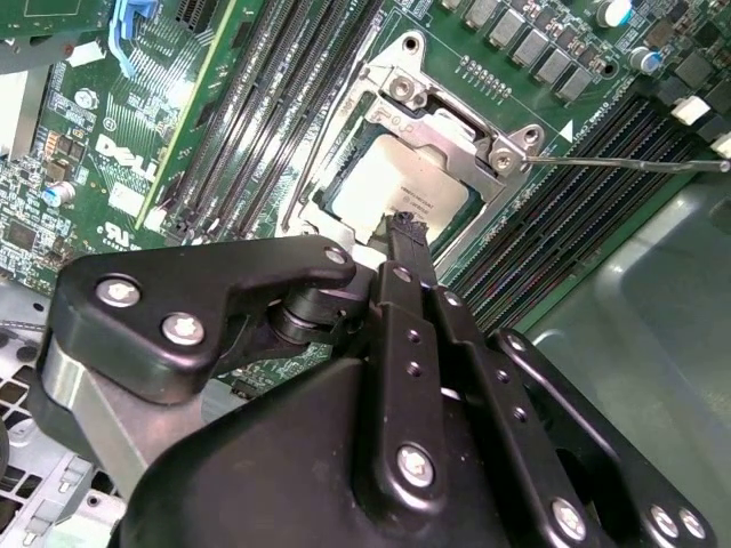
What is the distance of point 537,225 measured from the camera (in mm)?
186

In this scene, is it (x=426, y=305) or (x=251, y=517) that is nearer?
(x=251, y=517)

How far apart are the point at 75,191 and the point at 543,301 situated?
0.693 ft

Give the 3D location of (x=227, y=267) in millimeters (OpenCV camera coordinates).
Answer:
(-27, -1, 90)

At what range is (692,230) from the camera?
172mm

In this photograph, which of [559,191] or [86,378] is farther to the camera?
[559,191]

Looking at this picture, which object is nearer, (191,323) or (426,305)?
(191,323)

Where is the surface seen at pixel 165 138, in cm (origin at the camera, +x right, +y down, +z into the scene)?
(-7.9, -5.3, 17.9)

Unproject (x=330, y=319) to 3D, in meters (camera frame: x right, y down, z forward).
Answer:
(-0.009, 0.012, 0.114)

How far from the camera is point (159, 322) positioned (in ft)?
0.23

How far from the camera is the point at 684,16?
0.484 ft

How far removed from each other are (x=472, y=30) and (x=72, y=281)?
14.4 cm

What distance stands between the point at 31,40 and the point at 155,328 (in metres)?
0.11

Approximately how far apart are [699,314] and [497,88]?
10.4 centimetres

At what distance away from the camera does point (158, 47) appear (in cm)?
16.1

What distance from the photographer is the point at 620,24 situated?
5.61 inches

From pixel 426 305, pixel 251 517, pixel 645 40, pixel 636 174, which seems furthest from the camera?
pixel 636 174

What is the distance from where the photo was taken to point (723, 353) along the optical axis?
13.7 centimetres

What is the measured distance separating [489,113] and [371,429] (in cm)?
13.6

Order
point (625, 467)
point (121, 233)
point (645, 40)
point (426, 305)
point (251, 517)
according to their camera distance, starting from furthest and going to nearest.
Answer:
point (121, 233) → point (645, 40) → point (426, 305) → point (625, 467) → point (251, 517)

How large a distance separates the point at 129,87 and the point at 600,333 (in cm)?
20.7

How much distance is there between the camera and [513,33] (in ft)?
0.48

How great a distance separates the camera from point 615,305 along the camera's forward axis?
0.601ft
